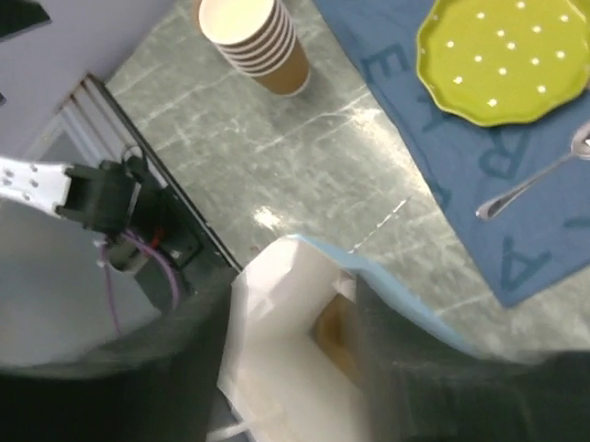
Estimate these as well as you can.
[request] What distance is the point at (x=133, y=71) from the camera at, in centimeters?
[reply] 72.2 centimeters
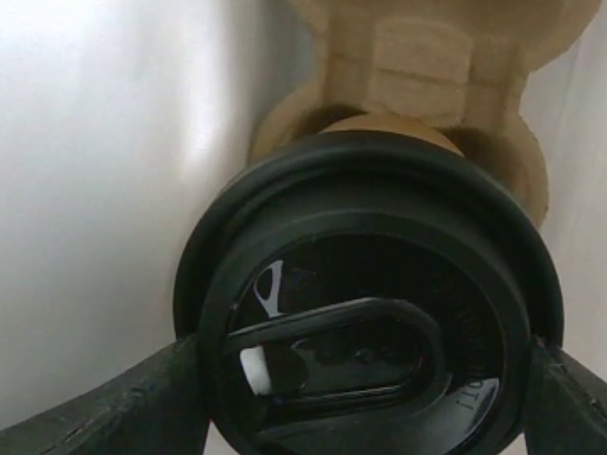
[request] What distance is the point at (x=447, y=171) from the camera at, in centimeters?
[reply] 13.4 centimeters
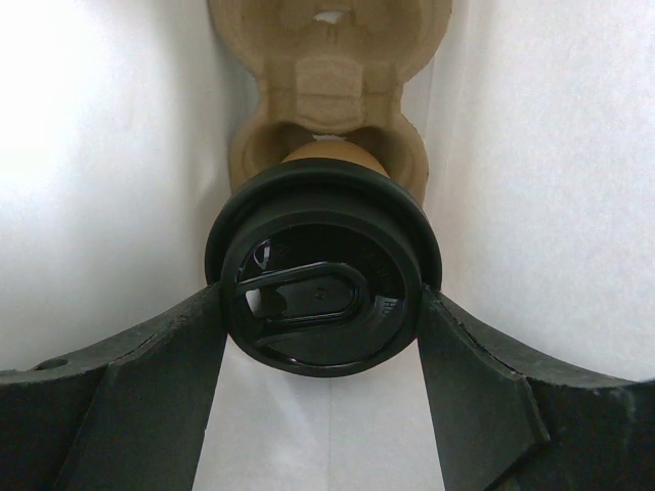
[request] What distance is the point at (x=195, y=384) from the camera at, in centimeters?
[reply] 11.5 centimeters
